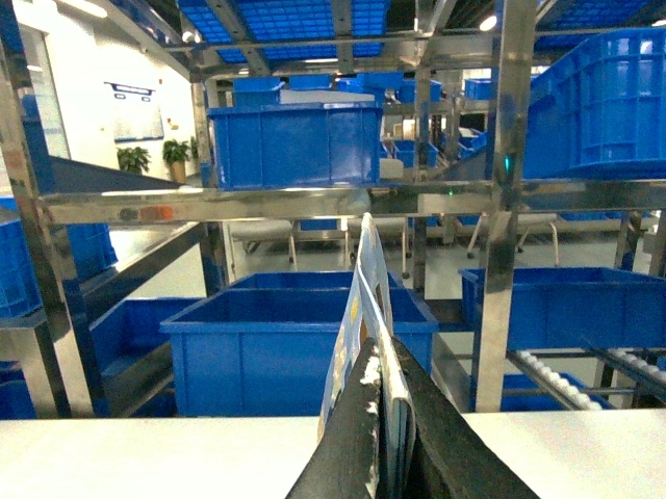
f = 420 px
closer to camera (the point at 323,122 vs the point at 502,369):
point at 502,369
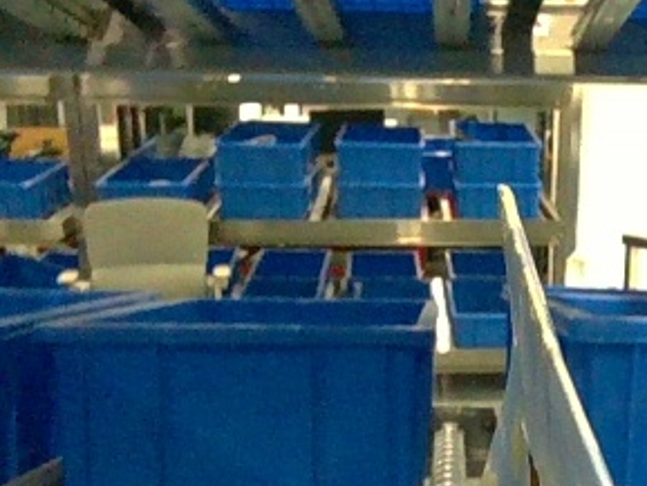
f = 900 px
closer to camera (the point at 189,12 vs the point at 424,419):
point at 424,419
